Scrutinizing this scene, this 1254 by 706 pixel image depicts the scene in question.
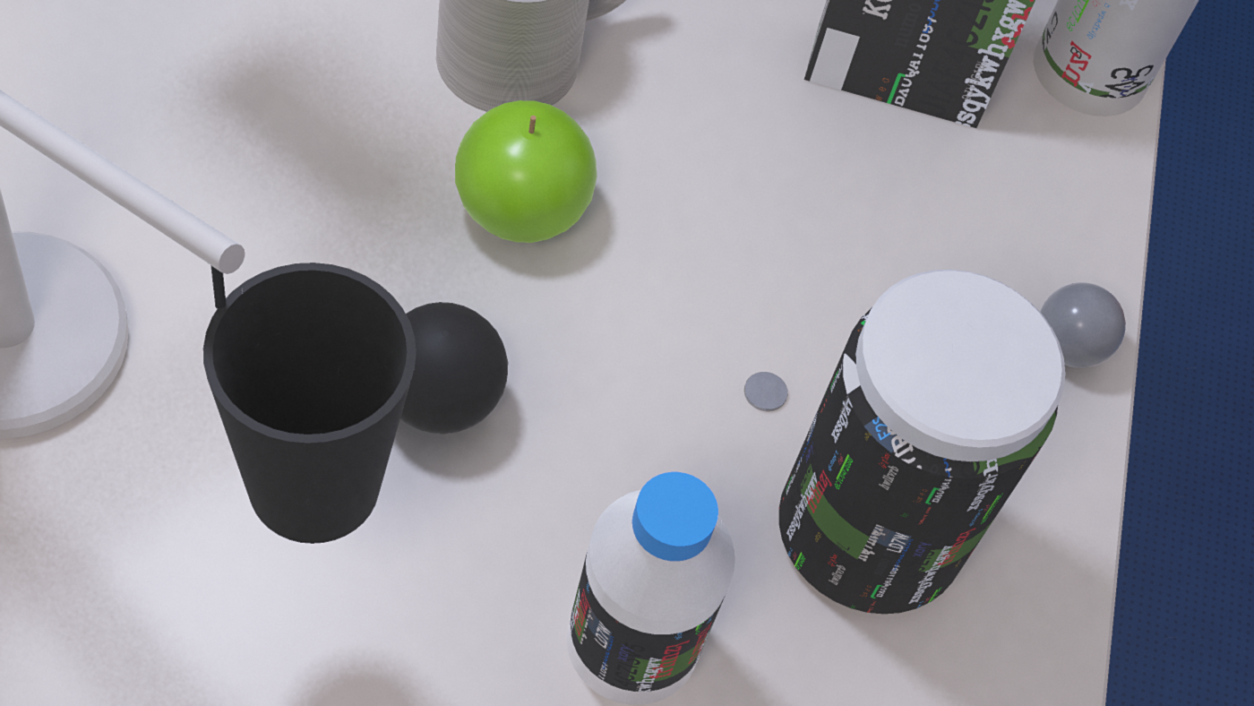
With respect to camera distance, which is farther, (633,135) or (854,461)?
(633,135)

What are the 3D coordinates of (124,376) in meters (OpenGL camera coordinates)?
(-0.219, -0.010, -0.825)

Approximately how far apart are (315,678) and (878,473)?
24.2cm

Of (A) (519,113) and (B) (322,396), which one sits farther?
(A) (519,113)

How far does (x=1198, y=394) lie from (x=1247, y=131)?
0.376 metres

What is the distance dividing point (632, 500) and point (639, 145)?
0.871 ft

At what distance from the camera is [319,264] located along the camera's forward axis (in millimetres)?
627

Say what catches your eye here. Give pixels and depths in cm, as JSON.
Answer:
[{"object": "cup", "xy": [311, 382], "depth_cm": 67.5}, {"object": "ball", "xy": [453, 368], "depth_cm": 78.7}]

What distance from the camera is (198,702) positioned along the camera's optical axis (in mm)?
753

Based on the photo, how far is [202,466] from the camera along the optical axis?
0.807 m

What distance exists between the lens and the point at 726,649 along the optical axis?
0.794m

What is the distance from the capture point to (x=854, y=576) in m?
0.781

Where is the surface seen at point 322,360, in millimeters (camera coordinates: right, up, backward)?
(-107, -3, -665)

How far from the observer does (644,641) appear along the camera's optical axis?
2.362 feet

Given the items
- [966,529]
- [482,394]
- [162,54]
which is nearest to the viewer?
[966,529]

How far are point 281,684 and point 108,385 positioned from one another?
157 mm

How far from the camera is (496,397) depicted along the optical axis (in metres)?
0.805

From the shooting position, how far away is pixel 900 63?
36.72 inches
